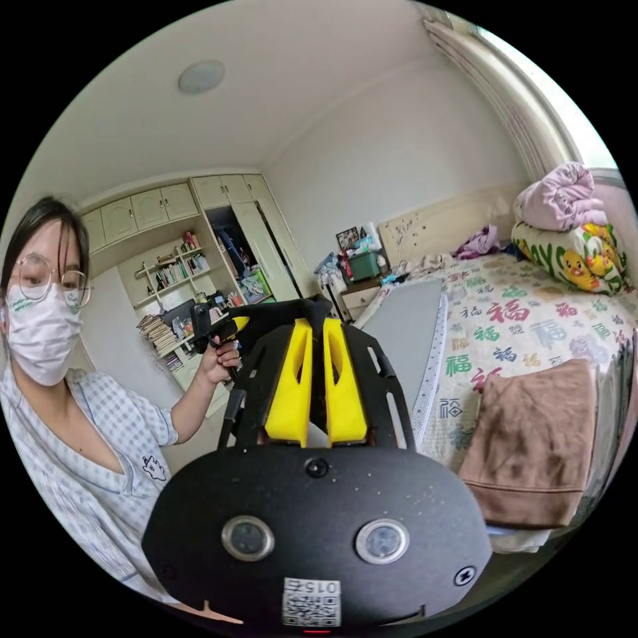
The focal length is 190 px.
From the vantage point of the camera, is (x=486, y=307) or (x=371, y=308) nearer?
(x=486, y=307)

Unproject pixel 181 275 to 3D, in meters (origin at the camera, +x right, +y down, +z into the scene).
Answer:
(-1.963, -0.684, 2.195)

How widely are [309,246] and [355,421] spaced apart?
327.2 cm

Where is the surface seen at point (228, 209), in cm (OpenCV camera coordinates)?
(-137.6, -171.9, 231.9)

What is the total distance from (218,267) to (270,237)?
99.9 cm

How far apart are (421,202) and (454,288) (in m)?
1.372

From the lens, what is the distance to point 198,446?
1461mm

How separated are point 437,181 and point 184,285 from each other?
3592 mm

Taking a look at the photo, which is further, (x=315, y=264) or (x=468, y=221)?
(x=315, y=264)

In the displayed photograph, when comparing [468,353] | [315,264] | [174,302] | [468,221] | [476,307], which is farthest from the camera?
[315,264]

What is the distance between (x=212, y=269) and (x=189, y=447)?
93.92 inches

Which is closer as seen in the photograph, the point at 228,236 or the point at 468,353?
the point at 468,353

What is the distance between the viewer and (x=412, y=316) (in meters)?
1.059

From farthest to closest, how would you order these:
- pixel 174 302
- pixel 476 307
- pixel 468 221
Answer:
pixel 174 302 → pixel 468 221 → pixel 476 307

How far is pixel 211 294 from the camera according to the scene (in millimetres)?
2599

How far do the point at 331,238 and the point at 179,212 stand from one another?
223.5cm

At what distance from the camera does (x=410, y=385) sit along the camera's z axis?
0.605 m

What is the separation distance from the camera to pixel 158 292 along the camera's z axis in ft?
6.338

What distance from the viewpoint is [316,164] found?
7.217ft

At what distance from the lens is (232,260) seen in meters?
2.448

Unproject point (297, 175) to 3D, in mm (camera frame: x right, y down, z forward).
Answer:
(-360, -2376, 2446)

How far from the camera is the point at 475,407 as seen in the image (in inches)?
15.60

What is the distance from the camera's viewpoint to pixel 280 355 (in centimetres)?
8.7
